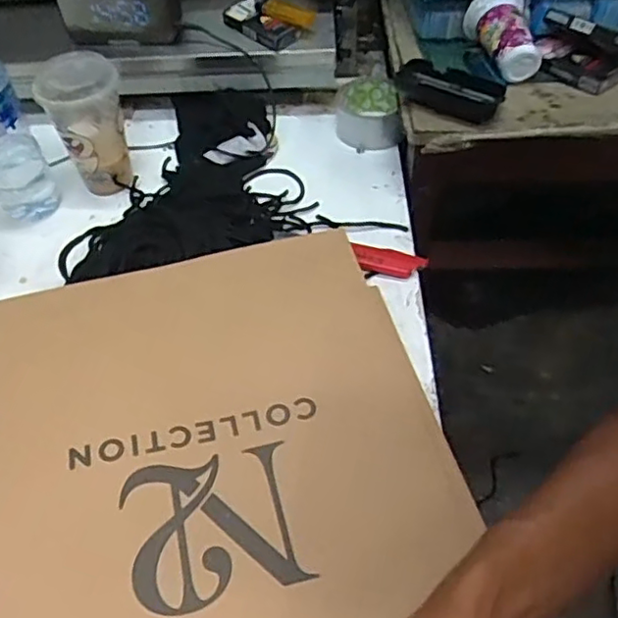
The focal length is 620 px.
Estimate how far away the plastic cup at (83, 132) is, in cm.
71.0
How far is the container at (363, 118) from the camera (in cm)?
77.9
